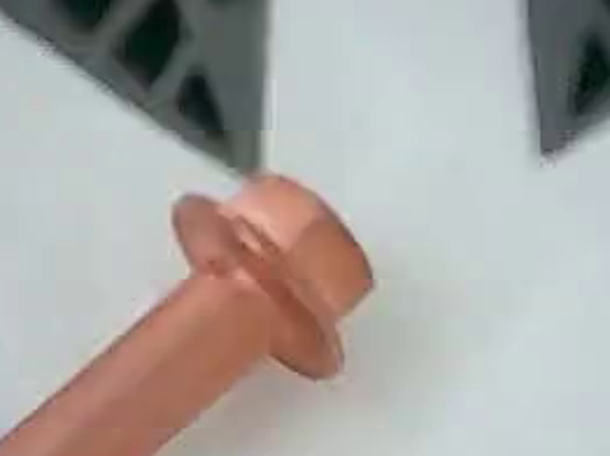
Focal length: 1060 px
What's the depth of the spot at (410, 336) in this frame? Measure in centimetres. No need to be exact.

Around 21 cm.

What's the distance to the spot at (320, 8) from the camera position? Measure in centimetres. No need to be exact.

20 cm from the camera.

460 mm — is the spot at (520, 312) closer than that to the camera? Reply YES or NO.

YES

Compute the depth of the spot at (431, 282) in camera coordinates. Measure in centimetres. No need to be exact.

21 cm or so.

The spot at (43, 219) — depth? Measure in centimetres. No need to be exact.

The depth is 20 cm.

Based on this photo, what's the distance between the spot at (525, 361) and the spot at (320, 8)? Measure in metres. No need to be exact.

Roughly 0.08 m.

